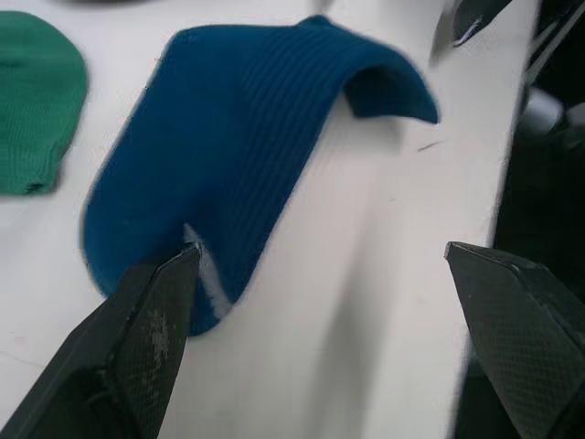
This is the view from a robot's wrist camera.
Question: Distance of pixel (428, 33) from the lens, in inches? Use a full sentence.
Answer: The depth of pixel (428, 33) is 9.2 inches.

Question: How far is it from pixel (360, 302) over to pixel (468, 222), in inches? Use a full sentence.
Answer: Going straight from pixel (360, 302) to pixel (468, 222) covers 2.9 inches.

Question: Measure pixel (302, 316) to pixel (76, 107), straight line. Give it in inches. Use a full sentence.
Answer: Between pixel (302, 316) and pixel (76, 107), the distance is 5.4 inches.

